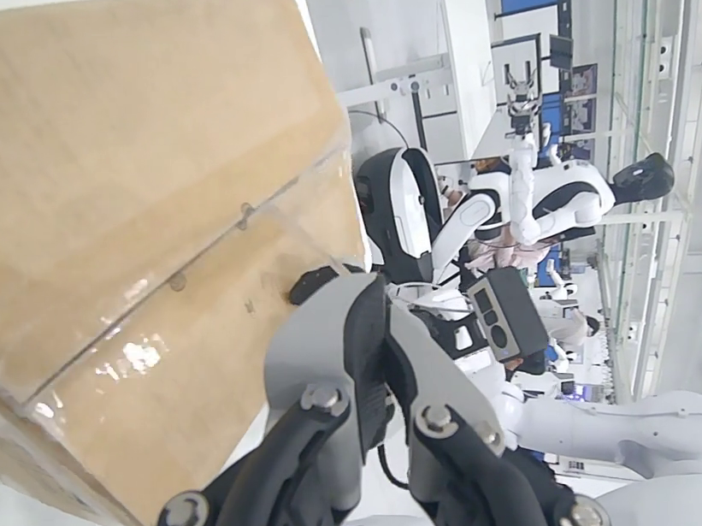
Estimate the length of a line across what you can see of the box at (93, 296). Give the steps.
True size ~ 23.9 cm
Edge pixels: (66, 5), (115, 525)
Size in the image = sqrt((115 - 66)**2 + (525 - 5)**2) = 522 px
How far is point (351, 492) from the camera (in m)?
0.099
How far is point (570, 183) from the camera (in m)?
1.809
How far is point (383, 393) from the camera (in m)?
0.125
